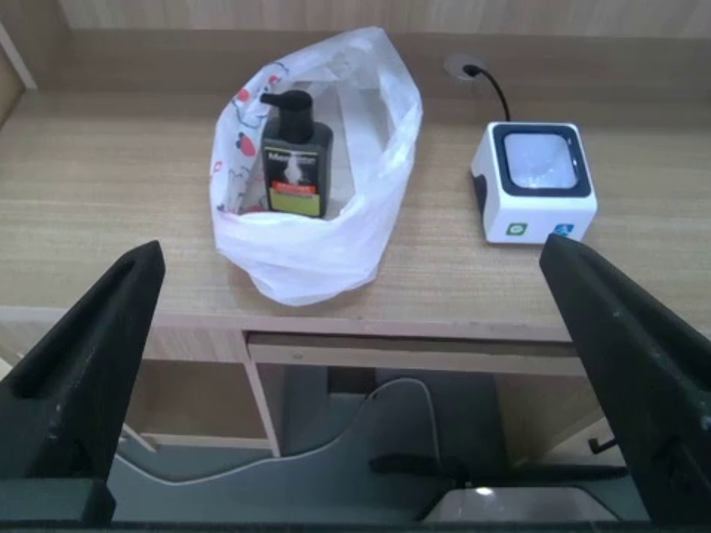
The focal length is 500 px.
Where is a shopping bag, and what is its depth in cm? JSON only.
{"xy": [320, 253], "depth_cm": 40.4}
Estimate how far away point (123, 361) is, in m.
0.104
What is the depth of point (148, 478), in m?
1.041
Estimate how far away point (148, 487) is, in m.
1.032
